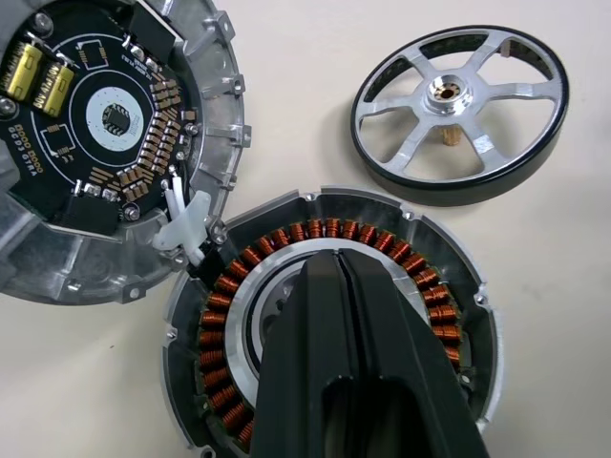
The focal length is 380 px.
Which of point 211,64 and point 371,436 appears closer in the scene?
point 371,436

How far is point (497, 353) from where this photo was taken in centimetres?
9.4

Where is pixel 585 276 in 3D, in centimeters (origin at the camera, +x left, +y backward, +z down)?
(-10.0, -13.2, 1.8)

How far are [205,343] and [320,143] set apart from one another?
111 mm

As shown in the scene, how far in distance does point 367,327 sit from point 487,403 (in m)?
0.050

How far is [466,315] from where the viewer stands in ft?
0.360

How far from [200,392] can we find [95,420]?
0.049 m

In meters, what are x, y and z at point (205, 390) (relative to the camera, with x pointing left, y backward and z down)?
(0.027, -0.104, 0.046)

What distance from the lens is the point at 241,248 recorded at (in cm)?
13.2

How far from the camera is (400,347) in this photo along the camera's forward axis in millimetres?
61

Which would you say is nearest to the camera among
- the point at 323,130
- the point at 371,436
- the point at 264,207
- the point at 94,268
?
the point at 371,436

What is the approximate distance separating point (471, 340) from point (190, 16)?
12.2 cm

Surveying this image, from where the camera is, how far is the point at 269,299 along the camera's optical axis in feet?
0.378

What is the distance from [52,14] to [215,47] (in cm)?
4.7

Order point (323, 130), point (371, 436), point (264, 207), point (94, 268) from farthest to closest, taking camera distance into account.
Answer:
point (323, 130), point (264, 207), point (94, 268), point (371, 436)

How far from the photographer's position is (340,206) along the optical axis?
131 mm

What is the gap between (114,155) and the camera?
0.321ft

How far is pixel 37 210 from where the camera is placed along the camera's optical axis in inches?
3.29

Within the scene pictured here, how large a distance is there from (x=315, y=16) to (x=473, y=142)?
15.5 centimetres

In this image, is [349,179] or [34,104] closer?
[34,104]

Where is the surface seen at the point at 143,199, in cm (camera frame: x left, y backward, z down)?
(4.6, -10.8, -0.8)

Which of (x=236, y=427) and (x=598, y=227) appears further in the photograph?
(x=598, y=227)

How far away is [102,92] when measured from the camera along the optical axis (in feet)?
0.303
